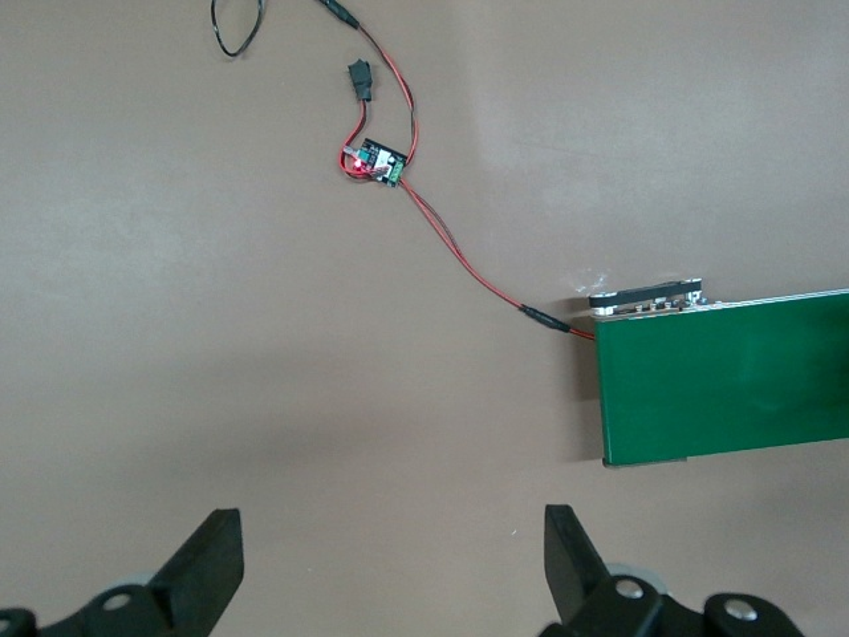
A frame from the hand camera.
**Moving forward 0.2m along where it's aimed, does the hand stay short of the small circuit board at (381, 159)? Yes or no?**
yes

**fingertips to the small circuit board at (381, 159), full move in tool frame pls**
left by 0.040m, up by 0.201m, forward by 0.393m

